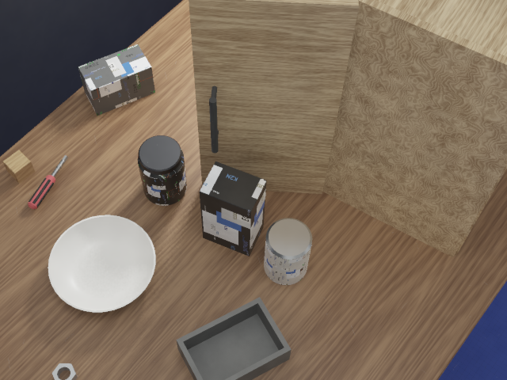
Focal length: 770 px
Roughly how far is the screwdriver at pixel (45,186) from the jar at pixel (162,170) in the actual scene in meters?
0.24
Roughly how far is the surface at (110,166) from the box at pixel (232,207) in the actual scene in meters?
0.32
Roughly how far is the surface at (337,131) from the surface at (91,5) in the actual scene in meters?
0.80
Roughly how far is the surface at (178,258) from the surface at (283,336) in the actual scene in meters?
0.24
Roughly how far is the surface at (89,233) from the surface at (436,95) in the actual scene in meters?
0.63
From the camera, how far is the screwdriver at pixel (45,186) in meters?
1.37
For this image, determine the depth of the surface at (283,336). Measure in meters.
1.20
